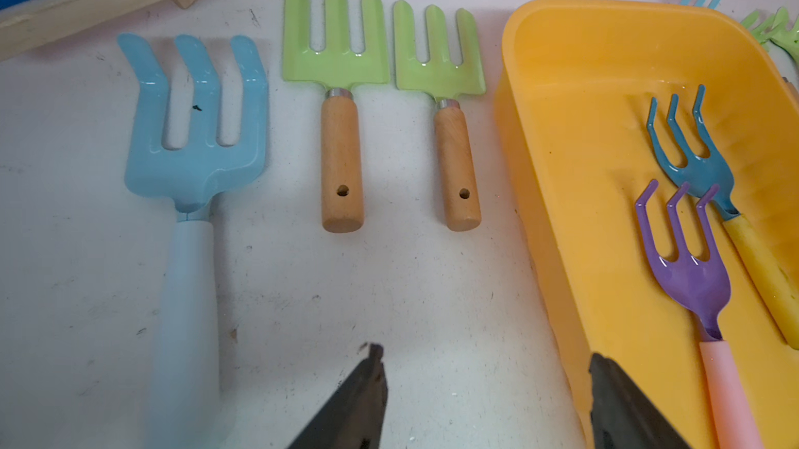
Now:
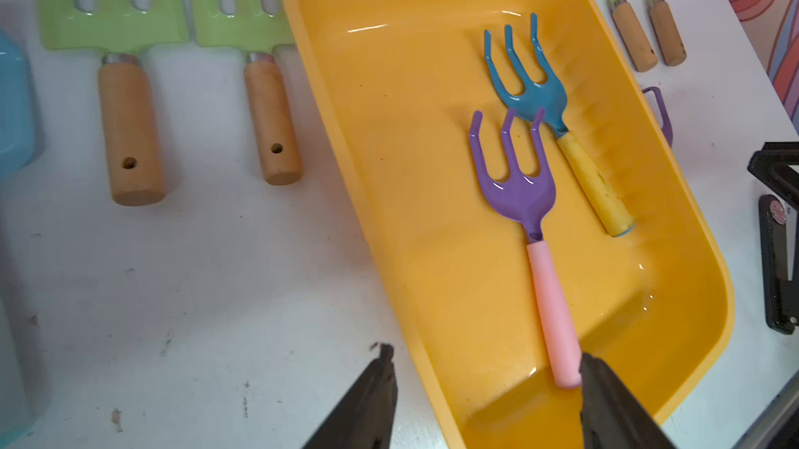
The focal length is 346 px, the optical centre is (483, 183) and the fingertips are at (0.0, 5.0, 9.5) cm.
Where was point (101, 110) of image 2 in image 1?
[322, 138]
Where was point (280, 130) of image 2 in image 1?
[467, 176]
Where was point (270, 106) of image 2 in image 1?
[459, 151]
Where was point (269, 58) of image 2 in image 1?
[457, 106]
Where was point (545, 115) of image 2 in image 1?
[716, 193]
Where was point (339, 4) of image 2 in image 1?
[537, 59]
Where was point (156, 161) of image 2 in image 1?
[360, 192]
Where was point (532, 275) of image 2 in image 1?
[706, 381]
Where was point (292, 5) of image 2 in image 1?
[510, 55]
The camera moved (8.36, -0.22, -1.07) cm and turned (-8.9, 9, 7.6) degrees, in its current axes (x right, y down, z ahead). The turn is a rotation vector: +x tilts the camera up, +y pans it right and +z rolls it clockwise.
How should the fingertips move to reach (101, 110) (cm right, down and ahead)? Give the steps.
Match in image 1: (322, 138)
Lens distortion: small
With the camera's turn undone = (322, 138) rotated by (8.9, -9, -7.6) degrees = (235, 103)
Parallax in x = 235 - 101 = 134 px
Pixels from centre = 235 - 483 = -248 px
Depth = (focal length * move right - pixels from centre * move ahead) / parallax = (346 * 8.36 - (-248) * (-1.07)) / 134 = (2892.56 - 265.36) / 134 = 2627.2 / 134 = 19.6 cm
Right of the camera ≈ -21.8 cm
Down from the camera ≈ -3.9 cm
Offset = (right, down, depth) - fingertips = (-21.8, -3.9, 19.6) - (0.0, 5.0, 9.5) = (-21.8, -8.9, 10.1) cm
Between the fingers? no
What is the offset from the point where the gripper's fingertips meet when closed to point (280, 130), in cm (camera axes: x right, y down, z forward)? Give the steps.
Match in image 1: (467, 176)
Lens distortion: small
With the camera's turn undone = (467, 176) rotated by (8.9, -9, -7.6) degrees = (407, 127)
Parallax in x = 407 - 280 = 127 px
Pixels from centre = 407 - 483 = -76 px
Depth = (focal length * move right - pixels from centre * move ahead) / parallax = (346 * 8.36 - (-76) * (-1.07)) / 127 = (2892.56 - 81.32) / 127 = 2811.24 / 127 = 22.1 cm
Right of the camera ≈ -13.0 cm
Down from the camera ≈ -3.2 cm
Offset = (right, down, depth) - fingertips = (-13.0, -3.2, 22.1) - (0.0, 5.0, 9.5) = (-13.0, -8.2, 12.6) cm
Between the fingers? no
